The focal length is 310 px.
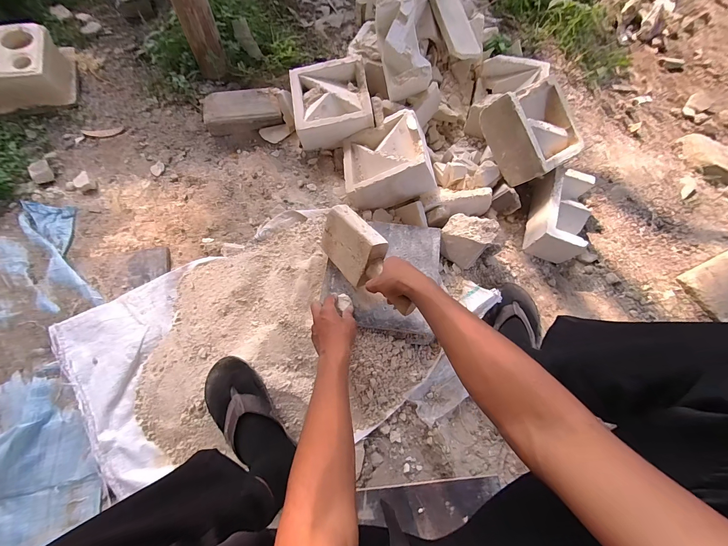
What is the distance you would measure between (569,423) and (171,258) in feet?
2.697

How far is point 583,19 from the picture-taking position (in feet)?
3.304

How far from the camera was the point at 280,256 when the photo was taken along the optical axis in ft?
2.343

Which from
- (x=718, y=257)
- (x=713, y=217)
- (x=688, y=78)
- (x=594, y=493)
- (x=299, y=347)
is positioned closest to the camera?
(x=594, y=493)

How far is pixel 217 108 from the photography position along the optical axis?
2.785 ft

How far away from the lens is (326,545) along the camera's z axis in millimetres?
259

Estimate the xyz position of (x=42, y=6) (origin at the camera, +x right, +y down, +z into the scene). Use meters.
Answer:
(-1.098, -0.911, 1.060)

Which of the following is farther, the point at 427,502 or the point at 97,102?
the point at 97,102

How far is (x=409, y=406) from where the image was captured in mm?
644

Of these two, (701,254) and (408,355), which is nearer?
(408,355)

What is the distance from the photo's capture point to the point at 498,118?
2.360 feet

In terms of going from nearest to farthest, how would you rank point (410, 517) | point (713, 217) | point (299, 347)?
point (410, 517)
point (299, 347)
point (713, 217)

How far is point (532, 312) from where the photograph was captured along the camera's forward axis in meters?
0.690

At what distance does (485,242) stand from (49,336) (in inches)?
37.13

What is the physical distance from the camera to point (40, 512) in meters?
0.549

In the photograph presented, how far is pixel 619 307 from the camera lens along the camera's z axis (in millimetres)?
719

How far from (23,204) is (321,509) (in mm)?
1039

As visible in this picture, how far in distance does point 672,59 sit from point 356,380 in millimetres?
1914

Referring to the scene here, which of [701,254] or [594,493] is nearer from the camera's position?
[594,493]

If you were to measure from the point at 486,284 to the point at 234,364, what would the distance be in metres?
0.582

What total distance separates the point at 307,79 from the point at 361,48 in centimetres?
18.0

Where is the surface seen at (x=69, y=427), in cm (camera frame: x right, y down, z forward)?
(-56.7, 29.8, 59.8)

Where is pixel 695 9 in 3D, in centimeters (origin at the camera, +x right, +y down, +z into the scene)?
(153.7, -122.3, 143.6)
